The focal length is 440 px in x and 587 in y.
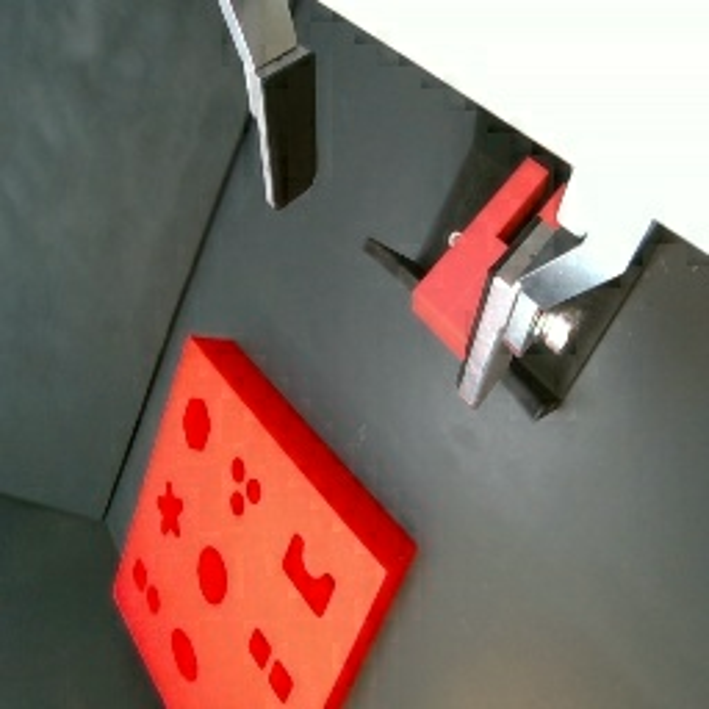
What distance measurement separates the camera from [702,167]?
6.2cm

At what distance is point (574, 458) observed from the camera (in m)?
0.261

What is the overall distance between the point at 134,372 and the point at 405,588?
340 mm

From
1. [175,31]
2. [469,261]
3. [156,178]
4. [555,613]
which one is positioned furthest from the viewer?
[156,178]

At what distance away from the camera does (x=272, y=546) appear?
32.4 centimetres

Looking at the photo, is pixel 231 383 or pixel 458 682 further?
pixel 231 383

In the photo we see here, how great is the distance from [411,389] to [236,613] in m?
0.193

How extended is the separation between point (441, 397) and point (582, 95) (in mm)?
246

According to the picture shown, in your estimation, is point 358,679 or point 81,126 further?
point 81,126

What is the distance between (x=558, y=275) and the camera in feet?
0.307

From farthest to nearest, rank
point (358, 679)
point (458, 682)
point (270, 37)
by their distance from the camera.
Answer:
point (358, 679) > point (458, 682) > point (270, 37)

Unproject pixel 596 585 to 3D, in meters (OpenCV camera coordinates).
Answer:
(0.148, 0.101, 0.253)

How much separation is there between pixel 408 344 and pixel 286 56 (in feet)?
0.726

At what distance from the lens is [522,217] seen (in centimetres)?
25.4

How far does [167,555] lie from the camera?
1.284 feet

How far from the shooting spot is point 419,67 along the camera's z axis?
321 millimetres

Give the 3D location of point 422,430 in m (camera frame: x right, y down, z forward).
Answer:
(0.055, 0.040, 0.315)

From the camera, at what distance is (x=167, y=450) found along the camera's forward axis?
0.394m

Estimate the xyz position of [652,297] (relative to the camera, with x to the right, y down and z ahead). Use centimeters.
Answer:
(17.2, -2.5, 24.2)

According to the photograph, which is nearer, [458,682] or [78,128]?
[458,682]

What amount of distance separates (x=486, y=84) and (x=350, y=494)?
0.269 m

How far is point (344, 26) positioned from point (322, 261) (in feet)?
0.483

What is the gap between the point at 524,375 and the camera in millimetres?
243
